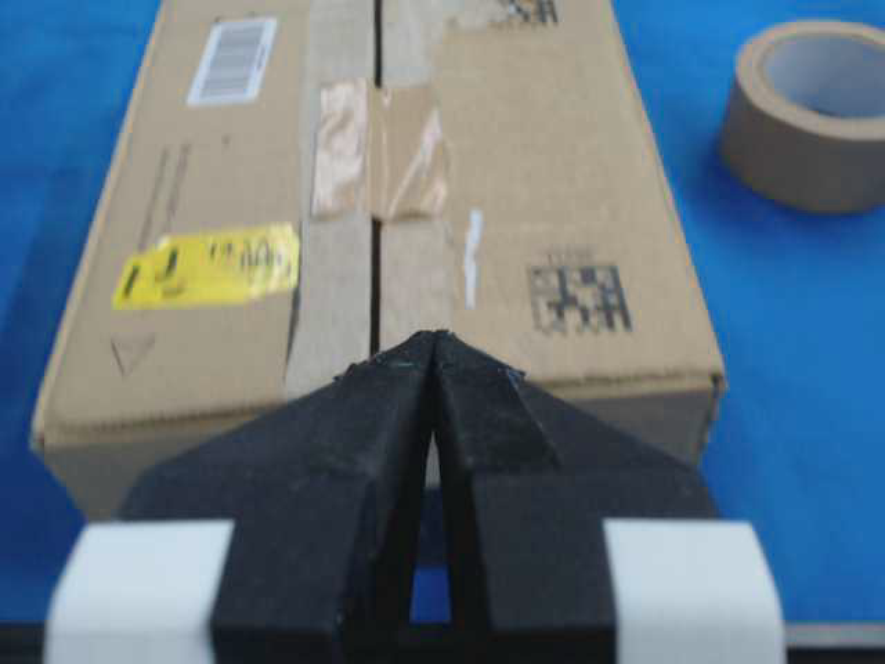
(1) Length of the yellow sticker? Roughly is fine.
Solution: Best guess, 6 centimetres.
(2) Tell which is farther away: the tape located at 804,130 or the yellow sticker.
Solution: The tape is the farther one.
